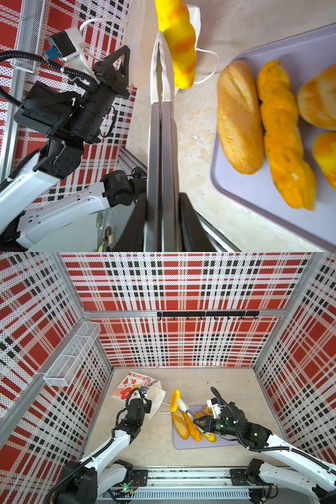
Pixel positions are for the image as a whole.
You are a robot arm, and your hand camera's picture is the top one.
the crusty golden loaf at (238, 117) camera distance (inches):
9.4
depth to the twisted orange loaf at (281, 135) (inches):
8.1
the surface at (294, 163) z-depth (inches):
7.4
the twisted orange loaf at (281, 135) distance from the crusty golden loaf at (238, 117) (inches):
2.3
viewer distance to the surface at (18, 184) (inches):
10.0
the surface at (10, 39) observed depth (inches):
17.4
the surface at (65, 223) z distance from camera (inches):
13.9
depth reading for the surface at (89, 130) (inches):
10.6
